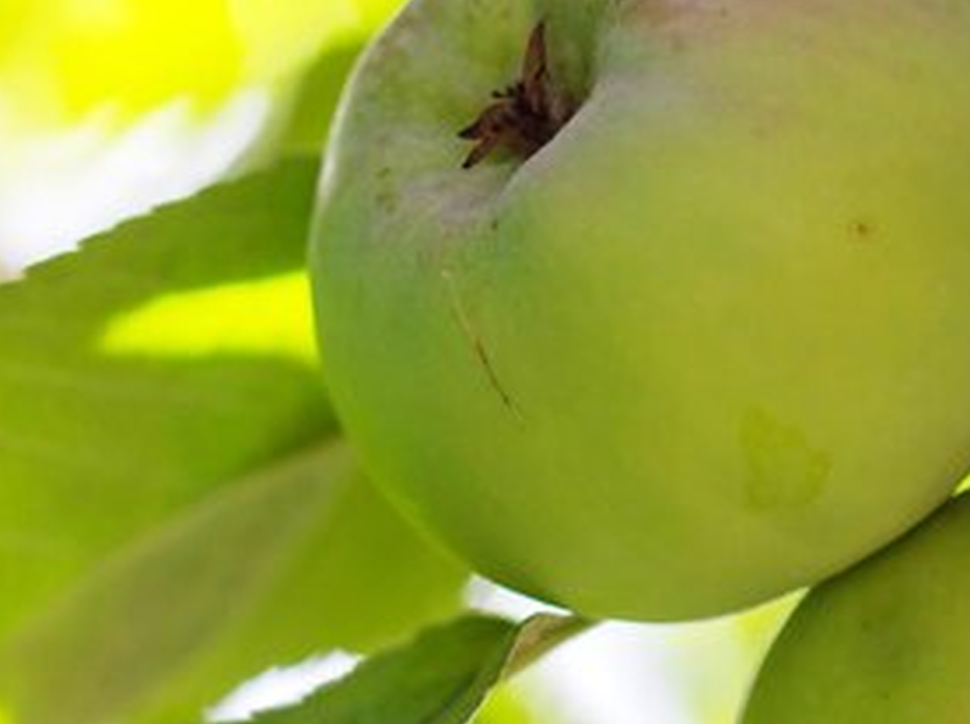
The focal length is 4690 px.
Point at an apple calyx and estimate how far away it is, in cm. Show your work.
Pixel: (520, 110)
Edges: (467, 169), (548, 22)
Apparent span = sqrt((548 - 467)**2 + (169 - 22)**2) = 168 px
Real span ~ 1.5 cm
Distance from the camera = focal length * real span / apparent span = 4690 * 1.5 / 168 = 41.9 cm
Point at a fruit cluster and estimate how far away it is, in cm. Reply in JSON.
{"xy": [807, 393], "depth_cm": 38.7}
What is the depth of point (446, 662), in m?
0.439
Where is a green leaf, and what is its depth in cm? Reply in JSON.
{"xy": [82, 508], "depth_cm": 47.5}
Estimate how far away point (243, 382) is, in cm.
47.0
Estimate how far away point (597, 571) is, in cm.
39.9
